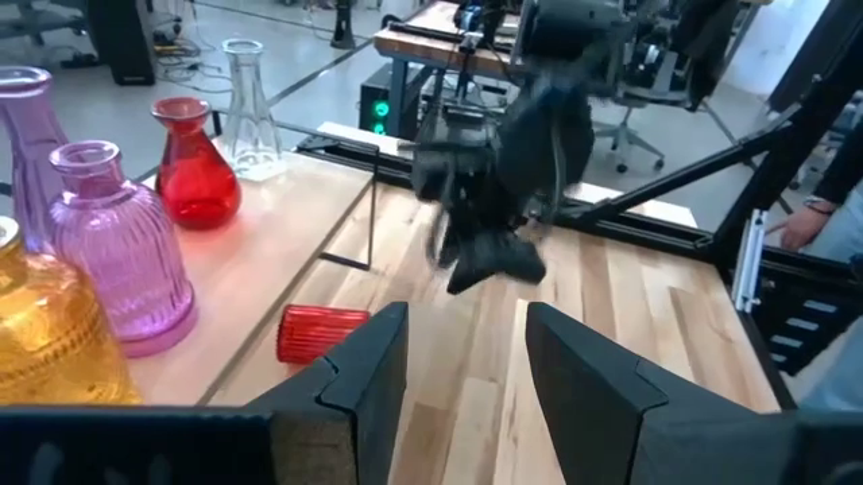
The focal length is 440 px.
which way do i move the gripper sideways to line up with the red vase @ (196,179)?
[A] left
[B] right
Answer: A
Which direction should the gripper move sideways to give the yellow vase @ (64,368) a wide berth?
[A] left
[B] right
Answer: B
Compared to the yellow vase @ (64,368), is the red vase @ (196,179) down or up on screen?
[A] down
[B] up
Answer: B
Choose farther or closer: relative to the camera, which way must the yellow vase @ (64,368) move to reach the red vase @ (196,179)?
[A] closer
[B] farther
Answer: B
